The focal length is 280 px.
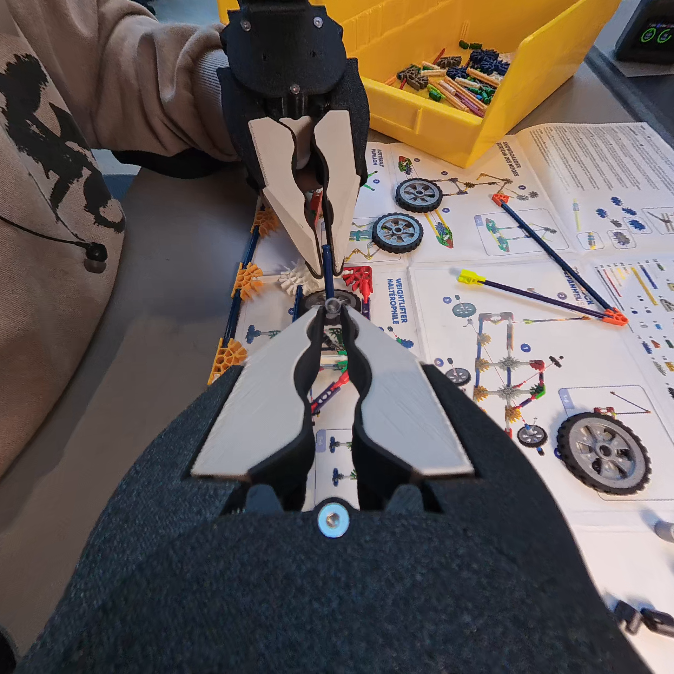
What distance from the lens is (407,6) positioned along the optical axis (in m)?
0.35

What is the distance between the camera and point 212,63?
0.24 metres

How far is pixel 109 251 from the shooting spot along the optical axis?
25.3 cm

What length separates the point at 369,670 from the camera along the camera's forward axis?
37 millimetres

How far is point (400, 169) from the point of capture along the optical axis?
307 millimetres

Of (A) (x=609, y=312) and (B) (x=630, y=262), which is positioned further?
(B) (x=630, y=262)

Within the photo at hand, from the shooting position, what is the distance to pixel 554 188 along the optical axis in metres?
0.28

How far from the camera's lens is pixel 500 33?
399 millimetres

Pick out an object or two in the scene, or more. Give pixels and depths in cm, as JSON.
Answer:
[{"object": "instruction sheet", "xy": [510, 291], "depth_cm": 22.2}, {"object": "grey sleeve", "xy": [332, 304], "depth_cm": 15.2}]

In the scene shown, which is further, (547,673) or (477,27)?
(477,27)

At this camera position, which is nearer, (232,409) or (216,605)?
(216,605)

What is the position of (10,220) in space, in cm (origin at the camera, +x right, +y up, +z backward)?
(-20.8, 7.4, -18.0)

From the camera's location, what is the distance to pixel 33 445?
19.3cm

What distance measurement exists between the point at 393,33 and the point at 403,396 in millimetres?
484

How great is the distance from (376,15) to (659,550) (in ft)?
1.73

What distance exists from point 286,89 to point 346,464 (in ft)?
0.77

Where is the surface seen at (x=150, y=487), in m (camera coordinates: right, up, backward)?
(-0.040, -0.032, -0.060)

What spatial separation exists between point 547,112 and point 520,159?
110mm
